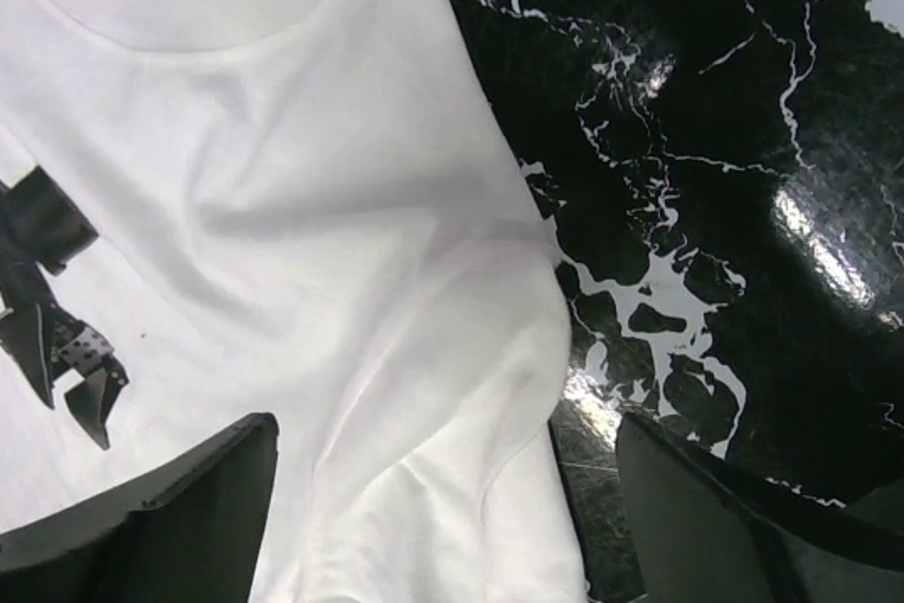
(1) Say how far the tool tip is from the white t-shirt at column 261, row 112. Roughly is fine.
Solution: ~14 centimetres
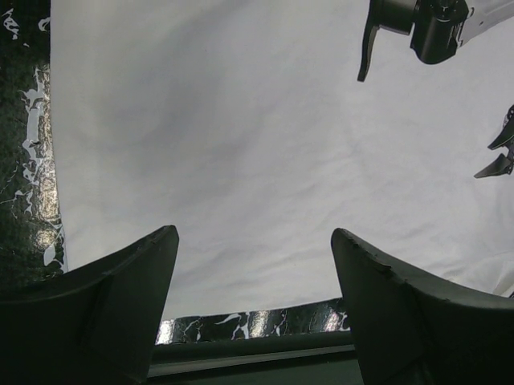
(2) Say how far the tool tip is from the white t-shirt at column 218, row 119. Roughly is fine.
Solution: ~10 centimetres
